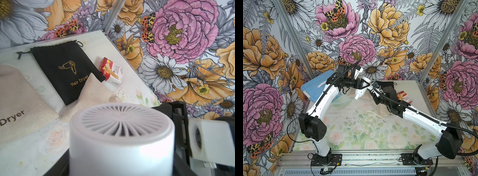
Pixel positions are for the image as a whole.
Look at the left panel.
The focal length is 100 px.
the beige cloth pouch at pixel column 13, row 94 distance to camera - 26.4 cm
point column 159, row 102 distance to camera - 73.5 cm
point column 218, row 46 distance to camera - 48.3 cm
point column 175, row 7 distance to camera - 50.2 cm
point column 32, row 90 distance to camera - 31.2 cm
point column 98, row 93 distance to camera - 40.7 cm
